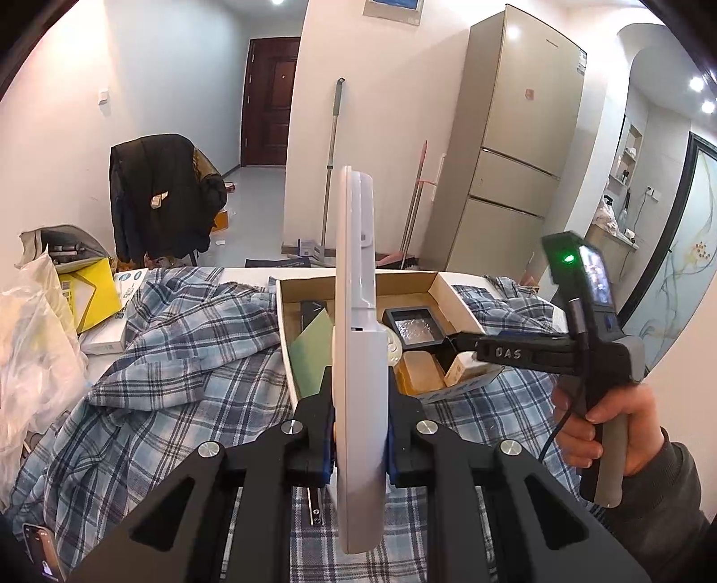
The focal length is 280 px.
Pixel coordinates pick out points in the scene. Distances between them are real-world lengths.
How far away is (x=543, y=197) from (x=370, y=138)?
3.313 feet

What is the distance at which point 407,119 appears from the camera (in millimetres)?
1307

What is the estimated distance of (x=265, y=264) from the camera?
66.49 inches

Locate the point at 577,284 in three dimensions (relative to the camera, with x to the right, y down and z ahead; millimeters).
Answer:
(145, -12, 139)

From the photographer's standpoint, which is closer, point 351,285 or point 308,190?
point 351,285

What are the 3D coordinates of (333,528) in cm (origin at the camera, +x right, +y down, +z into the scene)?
(-2.0, 18.3, 16.7)

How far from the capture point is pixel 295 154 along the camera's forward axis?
55.63 inches

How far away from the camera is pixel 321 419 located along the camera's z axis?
0.272 ft

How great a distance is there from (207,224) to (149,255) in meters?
0.38

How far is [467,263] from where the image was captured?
4.581 ft

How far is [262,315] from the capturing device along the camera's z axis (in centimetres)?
32.9

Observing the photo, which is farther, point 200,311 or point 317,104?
point 317,104

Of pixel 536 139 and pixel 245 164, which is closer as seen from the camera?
pixel 536 139

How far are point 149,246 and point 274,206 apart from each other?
1.57 metres

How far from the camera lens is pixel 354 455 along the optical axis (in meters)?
0.07

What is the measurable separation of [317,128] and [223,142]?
2456 mm

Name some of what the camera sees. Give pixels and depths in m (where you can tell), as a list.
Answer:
- yellow packet (85, 292)
- flat white plastic case (358, 358): 0.078 m
- white carton (112, 332)
- phone (40, 551)

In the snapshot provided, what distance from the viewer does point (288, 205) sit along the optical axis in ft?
5.32
